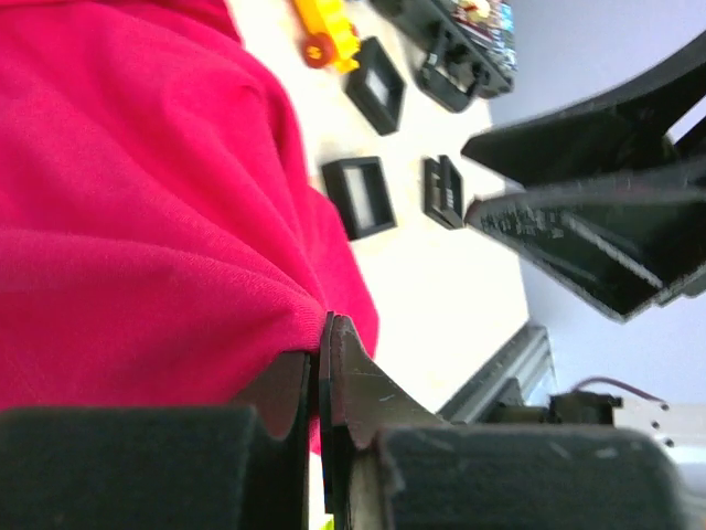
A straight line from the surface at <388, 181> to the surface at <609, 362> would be fifty-nine centimetres long.
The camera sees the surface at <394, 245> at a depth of forty-nine centimetres.
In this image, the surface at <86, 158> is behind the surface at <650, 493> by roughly fourteen centimetres.
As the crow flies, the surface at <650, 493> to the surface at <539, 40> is ninety-one centimetres.
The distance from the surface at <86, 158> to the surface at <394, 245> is thirty-five centimetres.
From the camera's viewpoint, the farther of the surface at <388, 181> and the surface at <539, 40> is the surface at <539, 40>.
